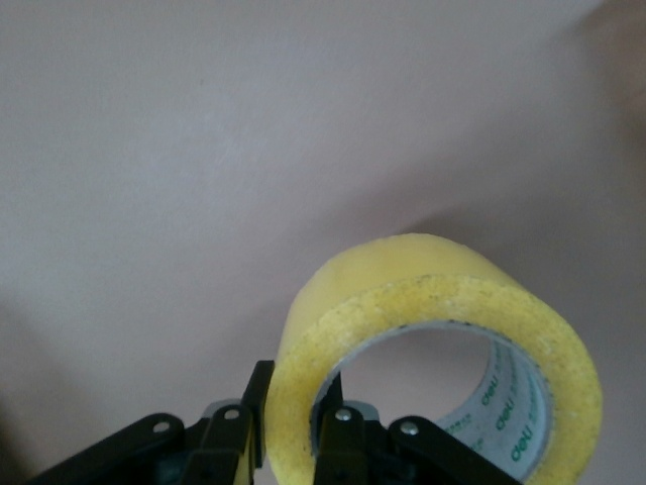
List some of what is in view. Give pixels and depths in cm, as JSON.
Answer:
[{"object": "tape", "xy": [434, 345], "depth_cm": 28.1}]

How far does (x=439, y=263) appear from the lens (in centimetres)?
12.4

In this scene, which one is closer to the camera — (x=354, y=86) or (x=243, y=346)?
(x=354, y=86)

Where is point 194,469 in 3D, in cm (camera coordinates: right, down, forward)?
(-3.0, 5.1, 8.8)

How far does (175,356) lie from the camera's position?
1.006ft

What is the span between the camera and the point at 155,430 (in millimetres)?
107

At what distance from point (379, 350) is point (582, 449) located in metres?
0.16

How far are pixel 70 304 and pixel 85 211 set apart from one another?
7.7 centimetres

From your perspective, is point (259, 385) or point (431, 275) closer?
point (431, 275)

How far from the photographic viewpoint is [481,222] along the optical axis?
0.26 meters

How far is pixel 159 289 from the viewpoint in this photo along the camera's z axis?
0.974ft

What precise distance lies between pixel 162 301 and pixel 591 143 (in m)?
0.32

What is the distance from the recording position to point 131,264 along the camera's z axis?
0.969 feet

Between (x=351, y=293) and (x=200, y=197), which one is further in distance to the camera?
(x=200, y=197)

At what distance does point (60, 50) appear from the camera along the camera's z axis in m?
0.27

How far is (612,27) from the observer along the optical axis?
230mm

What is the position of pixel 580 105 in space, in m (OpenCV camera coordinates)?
(0.160, -0.087, 0.242)

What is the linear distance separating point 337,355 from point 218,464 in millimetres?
46
